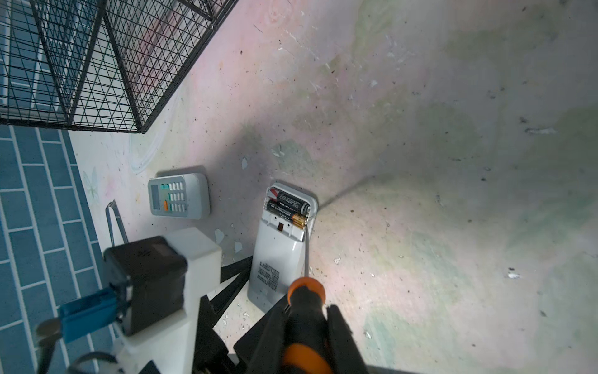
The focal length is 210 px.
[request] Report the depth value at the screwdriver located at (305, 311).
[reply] 77mm
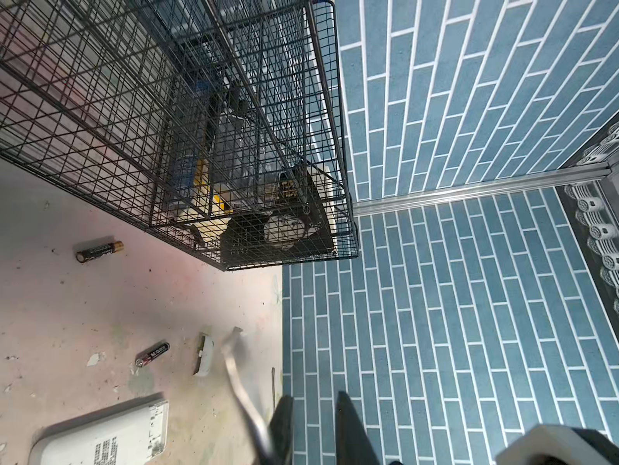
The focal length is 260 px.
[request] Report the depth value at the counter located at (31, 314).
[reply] 204mm
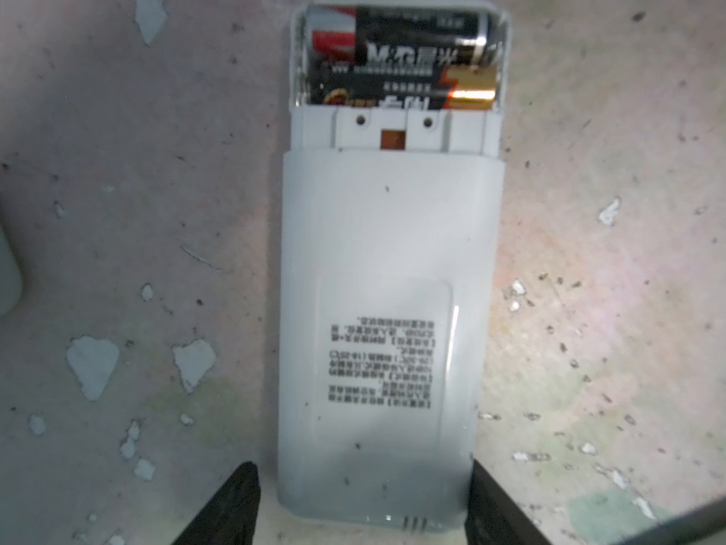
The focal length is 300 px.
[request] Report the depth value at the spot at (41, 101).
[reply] 92mm
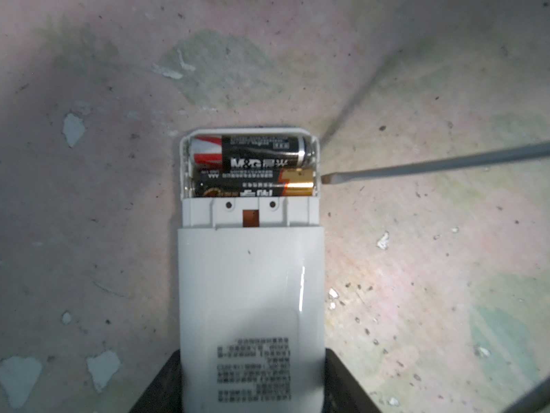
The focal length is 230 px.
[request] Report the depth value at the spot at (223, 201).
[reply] 82mm
